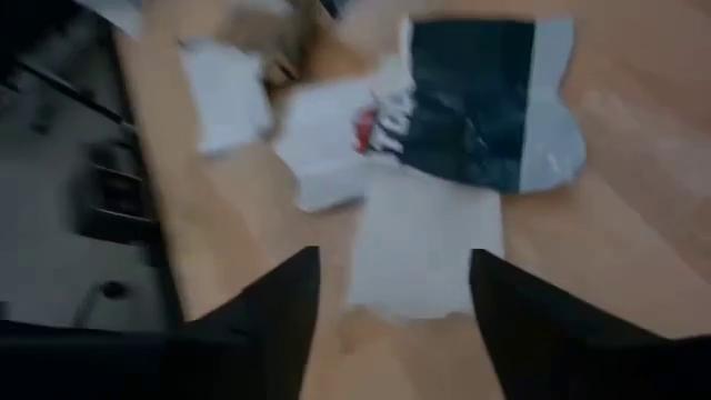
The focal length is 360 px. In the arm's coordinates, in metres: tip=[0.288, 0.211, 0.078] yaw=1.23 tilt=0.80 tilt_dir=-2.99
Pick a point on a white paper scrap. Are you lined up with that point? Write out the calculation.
White paper scrap: at (422, 250)
Spot straight below the gripper: (440, 282)
Offset right in the image ≈ -0.008 m
Offset up in the image ≈ 0.015 m
Image right, in the arm's axes = (cos(yaw), sin(yaw)) = (cos(1.23), sin(1.23)) = (0.334, 0.942)
Image up, in the arm's axes = (-sin(yaw), cos(yaw)) = (-0.942, 0.334)
Move = offset right × image right + offset up × image up = -0.008 × (0.334, 0.942) + 0.015 × (-0.942, 0.334) = (-0.017, -0.003) m
Goal = tip + move = (0.288, 0.211) + (-0.017, -0.003) = (0.271, 0.208) m
Distance to move = √((-0.017)² + (-0.003)²) = 0.017 m
Lined up (within 0.02 m)? 0.017 < 0.02, so yes
